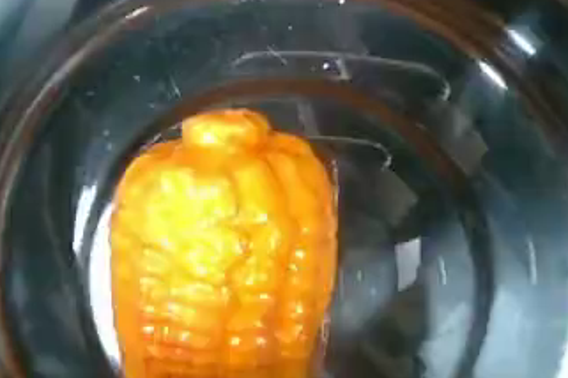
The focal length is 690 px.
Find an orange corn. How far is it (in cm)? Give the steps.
Position in the image: (225, 225)
Endpoints: (121, 352), (314, 352)
Size in the image = 314 − 121 = 193 px
Actual size ≈ 3.7 cm
Depth = focal length × actual size ÷ size in the image = 690 × 3.7 ÷ 193 = 13.2 cm
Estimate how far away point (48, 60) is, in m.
0.20
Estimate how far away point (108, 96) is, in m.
0.21
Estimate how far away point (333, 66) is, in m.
0.21
